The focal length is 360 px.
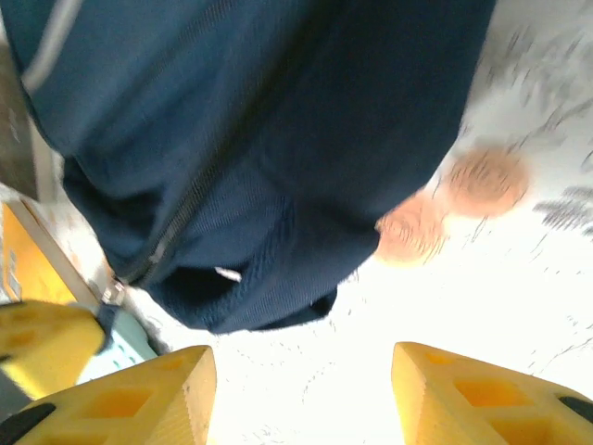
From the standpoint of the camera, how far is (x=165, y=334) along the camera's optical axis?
289 mm

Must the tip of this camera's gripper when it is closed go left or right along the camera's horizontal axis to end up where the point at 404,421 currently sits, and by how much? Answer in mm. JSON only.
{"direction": "right", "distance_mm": 23}

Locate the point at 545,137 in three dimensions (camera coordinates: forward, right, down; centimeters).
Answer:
(12.7, 8.7, -3.0)

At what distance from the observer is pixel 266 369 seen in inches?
9.00

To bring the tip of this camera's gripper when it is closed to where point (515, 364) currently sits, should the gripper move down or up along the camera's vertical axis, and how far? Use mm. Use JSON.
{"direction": "down", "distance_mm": 22}

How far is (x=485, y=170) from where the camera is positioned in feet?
0.458

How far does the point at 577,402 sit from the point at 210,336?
0.230m

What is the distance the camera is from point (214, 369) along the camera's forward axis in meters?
0.095

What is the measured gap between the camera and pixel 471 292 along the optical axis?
151 mm

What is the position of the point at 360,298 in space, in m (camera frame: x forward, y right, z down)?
(0.181, 0.031, 0.038)

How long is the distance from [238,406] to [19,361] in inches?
5.82

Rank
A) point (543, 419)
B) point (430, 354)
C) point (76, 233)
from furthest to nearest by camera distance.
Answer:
point (76, 233) → point (430, 354) → point (543, 419)

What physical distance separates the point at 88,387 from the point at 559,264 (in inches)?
5.92

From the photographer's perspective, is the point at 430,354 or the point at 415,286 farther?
the point at 415,286

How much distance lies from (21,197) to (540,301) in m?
0.501

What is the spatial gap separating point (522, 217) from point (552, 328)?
1.73 inches

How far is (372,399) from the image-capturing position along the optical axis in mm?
188

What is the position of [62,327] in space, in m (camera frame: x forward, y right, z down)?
(0.163, -0.108, 0.048)

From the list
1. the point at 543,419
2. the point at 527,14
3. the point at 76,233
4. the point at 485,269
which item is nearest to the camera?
the point at 543,419

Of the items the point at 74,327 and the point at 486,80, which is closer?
the point at 486,80

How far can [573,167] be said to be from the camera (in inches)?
4.88

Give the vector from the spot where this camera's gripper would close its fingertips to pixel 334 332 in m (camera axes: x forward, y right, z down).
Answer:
(0.100, 0.018, 0.023)

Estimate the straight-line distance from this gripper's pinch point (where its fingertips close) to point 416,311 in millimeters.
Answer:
90

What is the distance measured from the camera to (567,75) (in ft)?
0.395

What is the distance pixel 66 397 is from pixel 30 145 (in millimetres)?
362

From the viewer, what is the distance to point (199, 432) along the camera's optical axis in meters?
0.080

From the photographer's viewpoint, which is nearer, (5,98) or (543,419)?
(543,419)
